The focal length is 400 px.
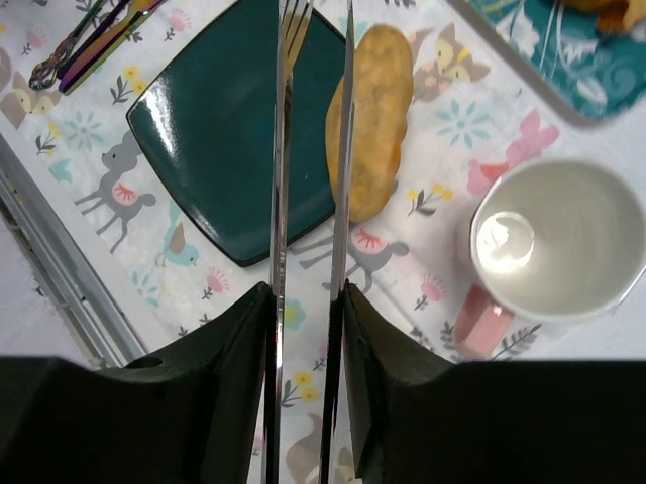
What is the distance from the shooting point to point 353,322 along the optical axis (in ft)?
0.343

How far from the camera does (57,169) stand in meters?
0.373

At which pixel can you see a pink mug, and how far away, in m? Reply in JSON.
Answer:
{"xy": [555, 242], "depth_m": 0.260}

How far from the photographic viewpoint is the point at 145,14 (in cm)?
35.5

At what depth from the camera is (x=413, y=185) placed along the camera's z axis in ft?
1.019

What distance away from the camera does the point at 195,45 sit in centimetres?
32.5

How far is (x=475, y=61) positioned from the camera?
302 mm

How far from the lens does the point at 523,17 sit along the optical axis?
293 mm

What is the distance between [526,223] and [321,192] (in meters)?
0.153

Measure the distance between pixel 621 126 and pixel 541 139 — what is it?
0.180 feet

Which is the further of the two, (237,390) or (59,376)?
(237,390)

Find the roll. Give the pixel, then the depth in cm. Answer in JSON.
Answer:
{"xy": [368, 121], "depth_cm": 25.9}

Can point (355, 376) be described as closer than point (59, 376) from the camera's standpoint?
No

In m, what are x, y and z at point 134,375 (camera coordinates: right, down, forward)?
(-0.029, 0.020, 0.061)

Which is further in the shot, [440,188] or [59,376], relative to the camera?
[440,188]

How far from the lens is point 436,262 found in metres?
0.308

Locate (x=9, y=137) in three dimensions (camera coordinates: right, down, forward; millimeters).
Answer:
(-308, -108, 383)

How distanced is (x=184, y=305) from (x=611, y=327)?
0.339 metres

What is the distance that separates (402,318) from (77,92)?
0.362m
